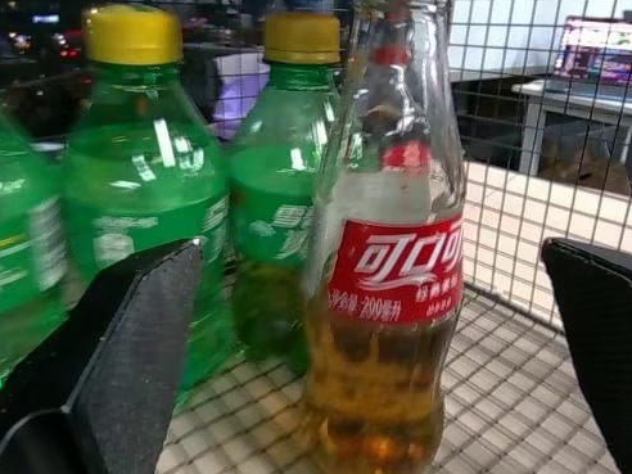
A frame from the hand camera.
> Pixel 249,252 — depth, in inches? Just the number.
8.6
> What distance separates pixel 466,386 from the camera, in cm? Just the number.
23.4
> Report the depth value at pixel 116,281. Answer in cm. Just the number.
7.5
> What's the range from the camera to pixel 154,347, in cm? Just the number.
7.8
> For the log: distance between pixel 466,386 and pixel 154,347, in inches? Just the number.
7.5
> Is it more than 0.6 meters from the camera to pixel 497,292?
Nope.
